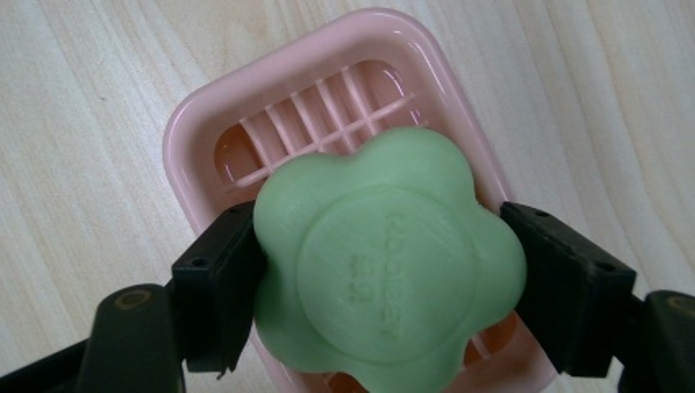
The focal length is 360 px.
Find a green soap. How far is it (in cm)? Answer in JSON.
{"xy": [397, 274], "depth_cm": 6.5}
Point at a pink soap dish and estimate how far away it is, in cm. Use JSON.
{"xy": [358, 81], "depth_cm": 11.6}
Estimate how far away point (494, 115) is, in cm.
12.9
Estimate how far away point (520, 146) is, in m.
0.130
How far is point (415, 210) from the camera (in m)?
0.065
